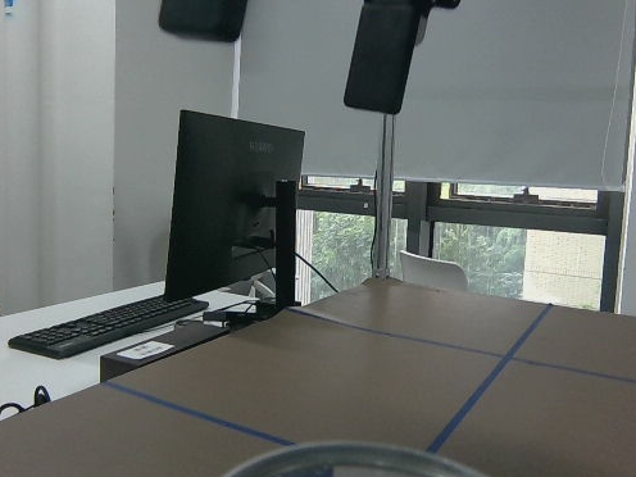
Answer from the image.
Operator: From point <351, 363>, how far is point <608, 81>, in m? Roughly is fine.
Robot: 1.7 metres
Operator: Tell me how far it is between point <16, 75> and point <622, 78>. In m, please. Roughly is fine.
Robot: 2.3 metres
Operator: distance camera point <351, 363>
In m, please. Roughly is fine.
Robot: 0.9 metres
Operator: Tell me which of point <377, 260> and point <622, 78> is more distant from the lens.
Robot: point <622, 78>
